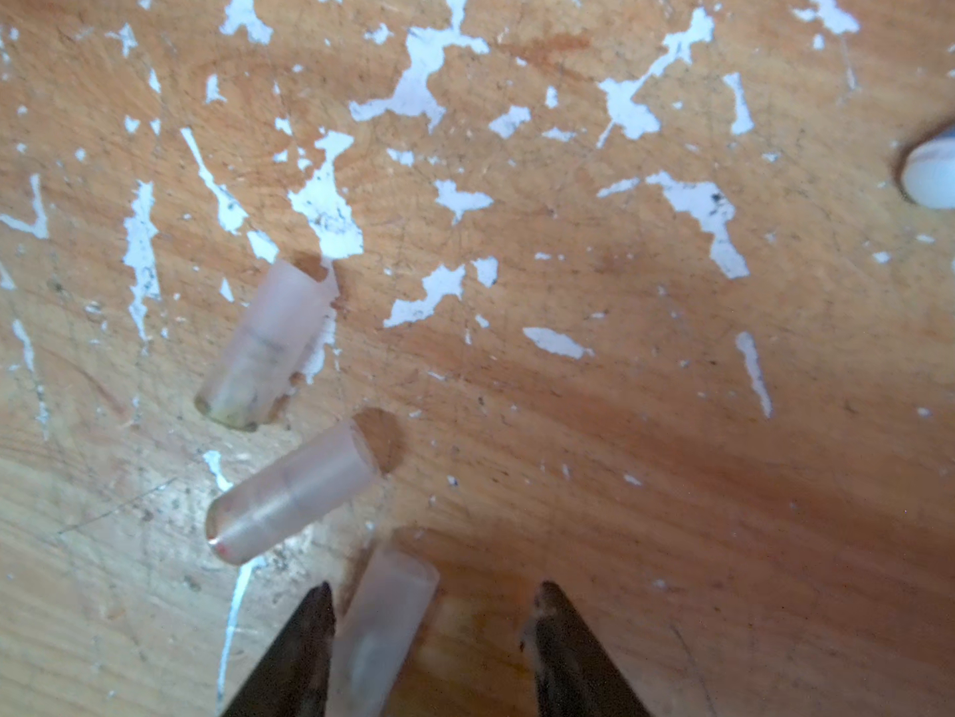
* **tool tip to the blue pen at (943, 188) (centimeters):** 14.2
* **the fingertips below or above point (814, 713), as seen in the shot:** above
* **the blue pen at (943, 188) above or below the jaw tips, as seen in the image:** above
